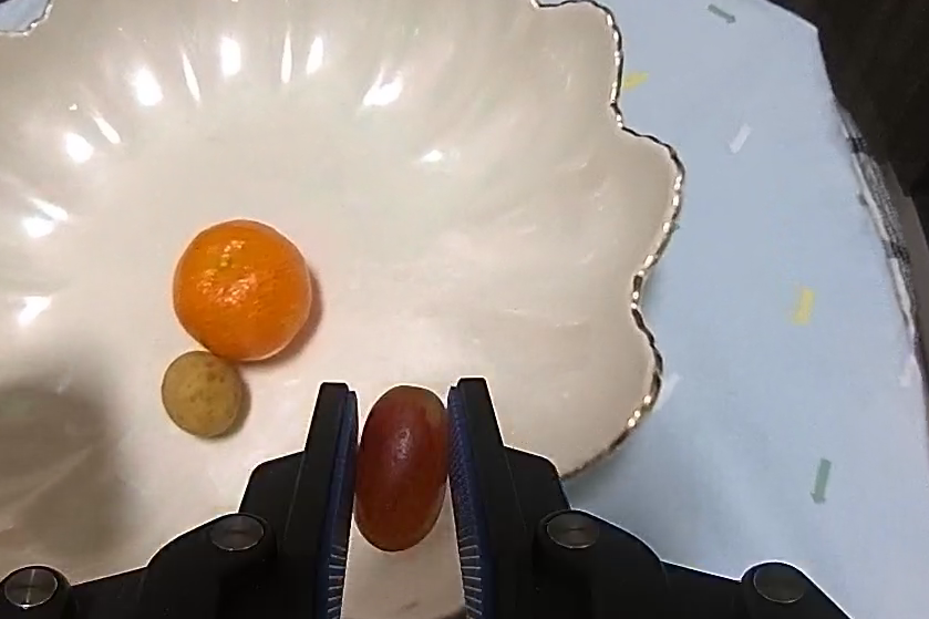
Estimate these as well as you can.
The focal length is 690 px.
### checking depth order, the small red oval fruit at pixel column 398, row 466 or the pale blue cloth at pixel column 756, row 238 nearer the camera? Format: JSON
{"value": "small red oval fruit"}

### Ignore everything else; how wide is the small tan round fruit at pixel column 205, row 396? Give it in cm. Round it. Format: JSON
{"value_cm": 3}

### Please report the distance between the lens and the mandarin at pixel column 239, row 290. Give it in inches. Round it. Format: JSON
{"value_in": 8}

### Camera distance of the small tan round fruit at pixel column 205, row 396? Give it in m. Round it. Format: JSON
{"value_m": 0.20}

